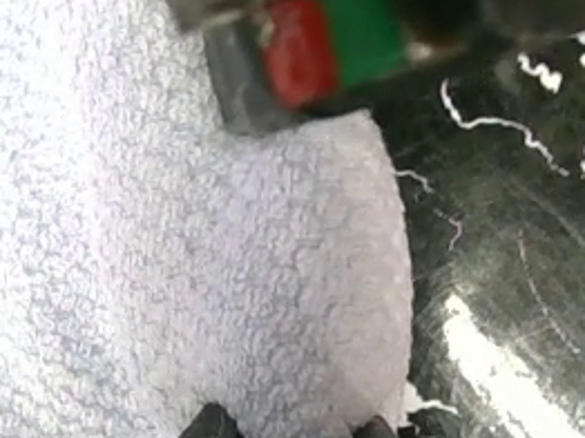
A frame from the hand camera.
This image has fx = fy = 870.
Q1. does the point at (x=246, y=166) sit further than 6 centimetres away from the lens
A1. Yes

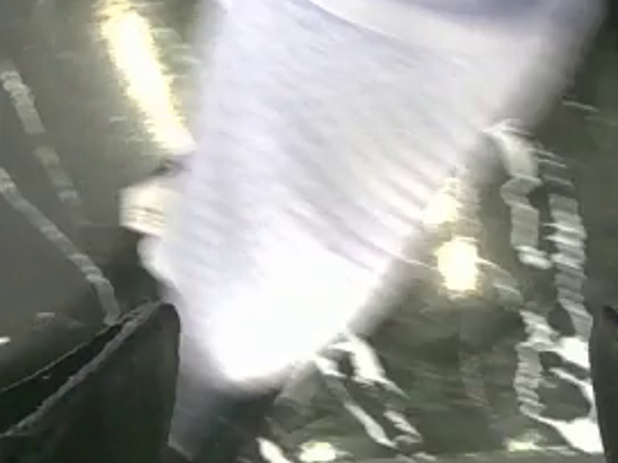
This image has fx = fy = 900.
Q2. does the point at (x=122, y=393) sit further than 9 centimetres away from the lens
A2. Yes

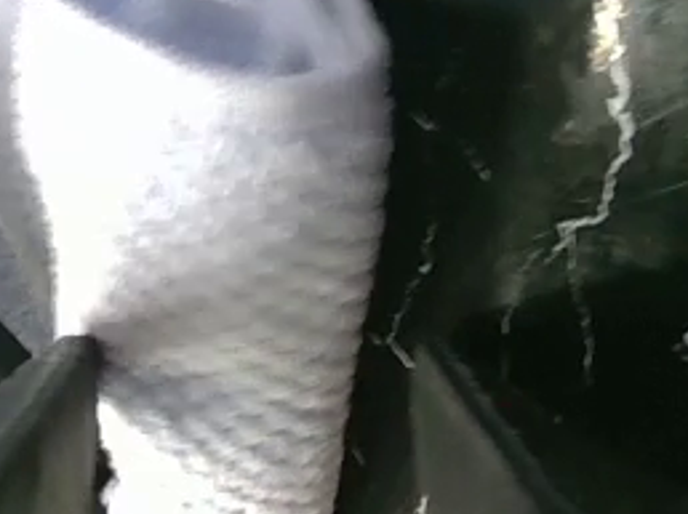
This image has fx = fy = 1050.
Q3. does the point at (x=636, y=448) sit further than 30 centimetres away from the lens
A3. No

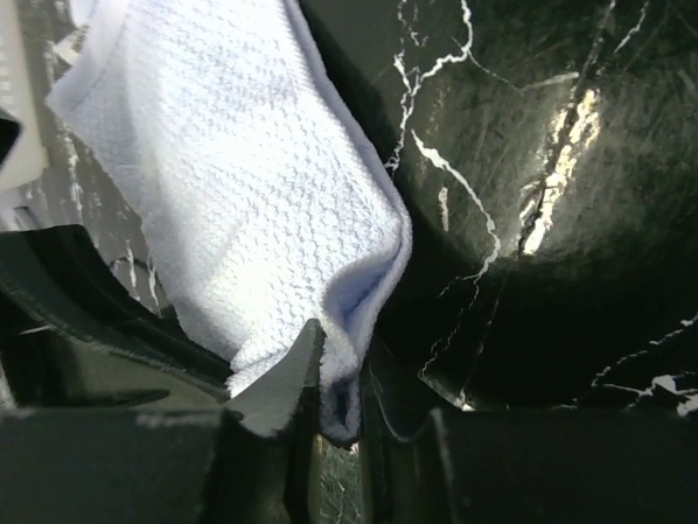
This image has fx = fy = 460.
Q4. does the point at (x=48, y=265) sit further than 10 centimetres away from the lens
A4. Yes

